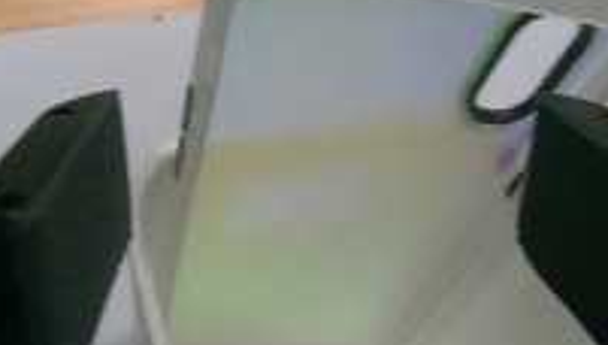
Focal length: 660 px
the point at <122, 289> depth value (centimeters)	21.1
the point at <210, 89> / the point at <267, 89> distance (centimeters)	1.0
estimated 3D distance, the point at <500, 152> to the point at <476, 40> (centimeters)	3.4
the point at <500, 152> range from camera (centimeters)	14.4
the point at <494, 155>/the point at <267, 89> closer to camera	point at <267, 89>
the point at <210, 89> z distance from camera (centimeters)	11.7
